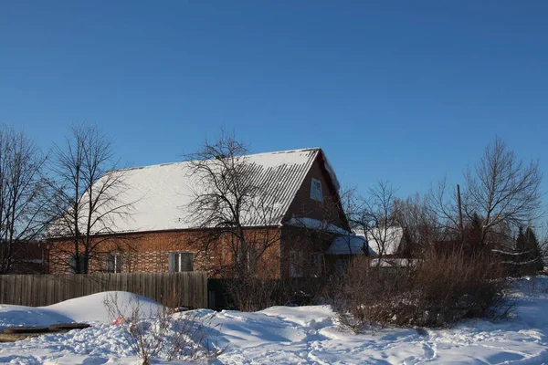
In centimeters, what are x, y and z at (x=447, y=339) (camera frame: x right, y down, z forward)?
(320, 291, 1112)

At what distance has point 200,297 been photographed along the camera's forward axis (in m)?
18.5

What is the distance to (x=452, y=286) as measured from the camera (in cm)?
1273

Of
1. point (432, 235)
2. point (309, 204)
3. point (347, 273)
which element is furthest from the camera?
point (309, 204)

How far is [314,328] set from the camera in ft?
39.8

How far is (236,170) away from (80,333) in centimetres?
1131

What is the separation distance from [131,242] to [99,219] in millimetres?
2587

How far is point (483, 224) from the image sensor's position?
2805cm

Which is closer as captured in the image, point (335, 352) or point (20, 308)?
point (335, 352)

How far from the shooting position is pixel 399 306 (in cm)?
1243

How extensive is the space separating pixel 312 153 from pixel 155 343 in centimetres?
1947

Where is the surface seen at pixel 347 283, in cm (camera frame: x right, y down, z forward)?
(162, 222, 1324)

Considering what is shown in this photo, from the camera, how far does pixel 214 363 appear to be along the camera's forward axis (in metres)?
8.84

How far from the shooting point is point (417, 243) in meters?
20.0

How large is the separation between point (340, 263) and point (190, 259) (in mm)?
6500

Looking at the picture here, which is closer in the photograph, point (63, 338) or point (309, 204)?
point (63, 338)

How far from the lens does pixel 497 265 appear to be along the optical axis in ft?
54.0

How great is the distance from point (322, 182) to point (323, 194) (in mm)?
652

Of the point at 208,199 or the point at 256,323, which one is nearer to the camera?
the point at 256,323

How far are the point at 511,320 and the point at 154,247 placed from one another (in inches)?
666

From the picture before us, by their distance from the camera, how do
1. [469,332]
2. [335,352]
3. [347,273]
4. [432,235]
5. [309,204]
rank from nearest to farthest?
1. [335,352]
2. [469,332]
3. [347,273]
4. [432,235]
5. [309,204]

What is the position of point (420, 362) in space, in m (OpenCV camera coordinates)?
(2.22, 2.74, 9.12)

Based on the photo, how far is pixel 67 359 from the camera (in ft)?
29.4
